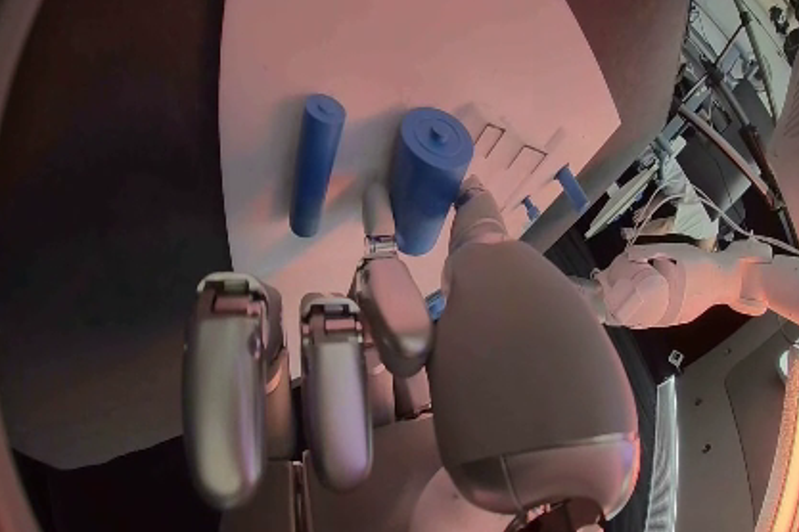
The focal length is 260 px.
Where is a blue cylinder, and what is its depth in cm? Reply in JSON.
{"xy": [324, 119], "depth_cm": 7.1}
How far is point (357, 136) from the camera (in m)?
0.101
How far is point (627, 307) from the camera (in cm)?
32.3
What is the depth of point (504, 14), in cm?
8.8
